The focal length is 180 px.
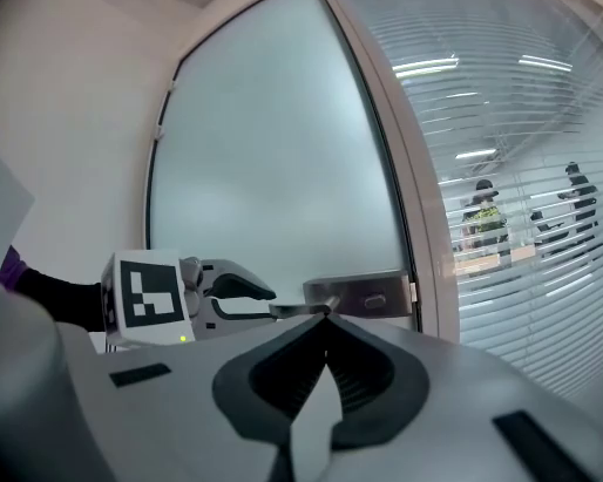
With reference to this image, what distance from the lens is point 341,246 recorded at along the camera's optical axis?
299 millimetres

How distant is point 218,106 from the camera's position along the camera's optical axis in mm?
453

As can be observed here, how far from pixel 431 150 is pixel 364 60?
0.797ft

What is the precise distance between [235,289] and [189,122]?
2.173ft

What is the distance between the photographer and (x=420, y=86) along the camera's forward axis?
0.206 meters

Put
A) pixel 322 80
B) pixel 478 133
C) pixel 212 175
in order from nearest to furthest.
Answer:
1. pixel 478 133
2. pixel 322 80
3. pixel 212 175

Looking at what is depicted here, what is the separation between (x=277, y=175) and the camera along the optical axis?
1.159ft

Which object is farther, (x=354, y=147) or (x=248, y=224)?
(x=248, y=224)

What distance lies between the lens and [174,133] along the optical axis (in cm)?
58.3

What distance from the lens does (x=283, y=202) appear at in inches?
13.68

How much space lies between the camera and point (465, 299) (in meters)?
0.197

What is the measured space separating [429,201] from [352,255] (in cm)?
15.0

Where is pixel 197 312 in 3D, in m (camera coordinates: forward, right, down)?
(0.178, -0.113, 0.078)

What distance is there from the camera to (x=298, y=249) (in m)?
0.335

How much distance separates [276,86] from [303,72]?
7.8 centimetres

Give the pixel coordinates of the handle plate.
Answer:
(357, 297)

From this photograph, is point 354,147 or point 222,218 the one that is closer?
point 354,147

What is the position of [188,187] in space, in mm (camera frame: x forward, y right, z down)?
(500, -357, -160)
